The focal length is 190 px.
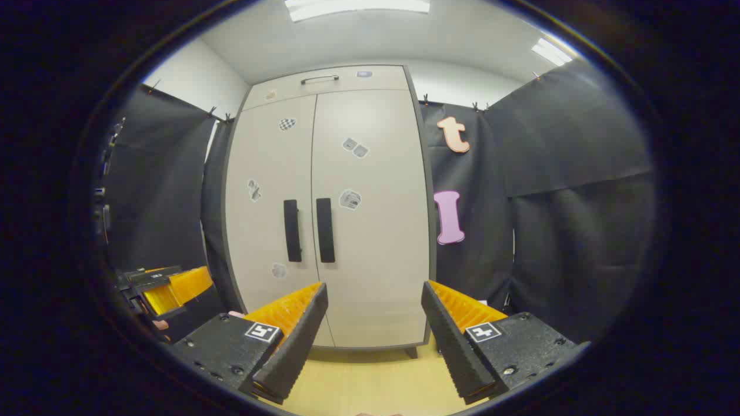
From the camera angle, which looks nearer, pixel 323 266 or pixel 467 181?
pixel 323 266

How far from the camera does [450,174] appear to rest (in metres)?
0.929

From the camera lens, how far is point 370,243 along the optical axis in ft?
1.293

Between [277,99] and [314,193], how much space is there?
0.357 meters

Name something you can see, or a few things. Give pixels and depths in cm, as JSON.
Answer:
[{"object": "black handles", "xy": [326, 231], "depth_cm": 36.3}]

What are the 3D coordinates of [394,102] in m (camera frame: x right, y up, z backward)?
(0.061, 0.308, -0.410)

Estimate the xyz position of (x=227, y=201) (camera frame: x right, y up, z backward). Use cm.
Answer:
(-36.9, 2.3, -38.4)

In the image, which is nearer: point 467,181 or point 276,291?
point 276,291

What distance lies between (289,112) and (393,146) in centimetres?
29.9

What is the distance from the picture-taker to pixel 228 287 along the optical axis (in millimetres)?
769

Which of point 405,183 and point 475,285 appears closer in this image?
point 405,183

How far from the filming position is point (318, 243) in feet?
1.304

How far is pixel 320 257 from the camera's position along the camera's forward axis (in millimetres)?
361

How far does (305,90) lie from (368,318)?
0.714m

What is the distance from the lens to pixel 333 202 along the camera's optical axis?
0.398m

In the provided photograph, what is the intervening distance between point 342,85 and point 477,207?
0.924 m

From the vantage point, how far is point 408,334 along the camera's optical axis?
38.7cm

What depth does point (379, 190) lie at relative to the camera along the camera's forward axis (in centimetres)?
39.8
